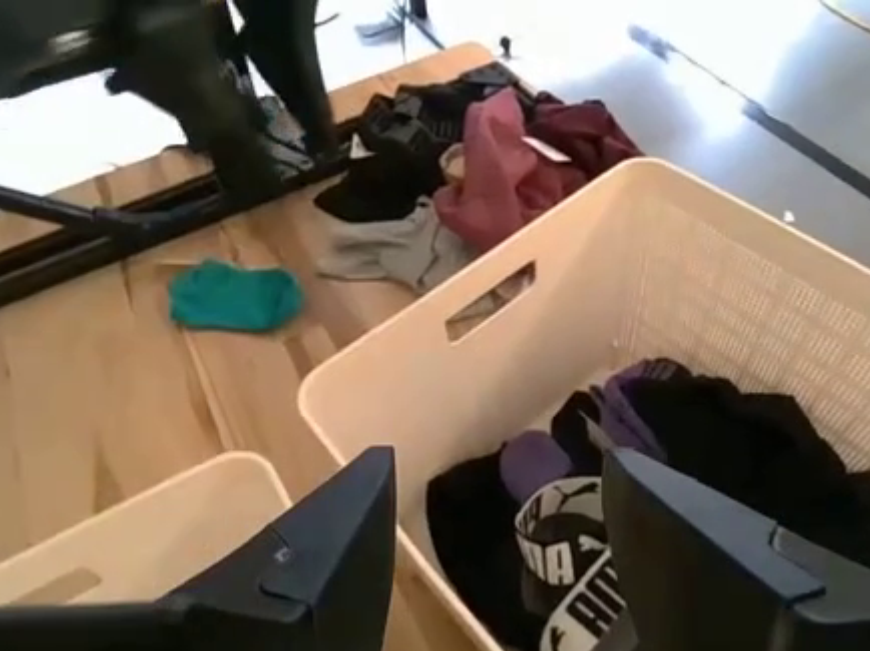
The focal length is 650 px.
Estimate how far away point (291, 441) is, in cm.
59.1
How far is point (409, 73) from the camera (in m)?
0.93
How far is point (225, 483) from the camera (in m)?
0.34
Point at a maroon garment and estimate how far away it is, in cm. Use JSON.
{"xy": [518, 183], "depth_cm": 63.5}
